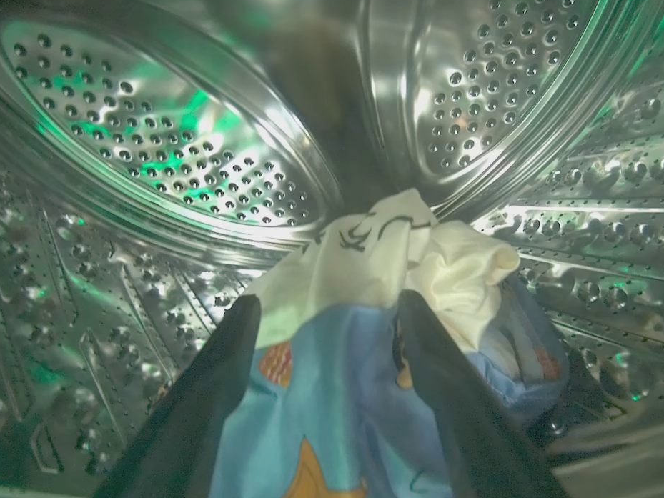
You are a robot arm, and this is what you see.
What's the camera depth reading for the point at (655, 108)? approx. 20.2 centimetres
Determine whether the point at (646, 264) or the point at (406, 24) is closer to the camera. the point at (646, 264)
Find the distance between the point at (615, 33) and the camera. approx. 21.8 centimetres
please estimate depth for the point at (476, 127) approx. 28.2 centimetres
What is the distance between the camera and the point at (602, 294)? approx. 21.5 centimetres
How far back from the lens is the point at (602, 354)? approx. 20.1 centimetres
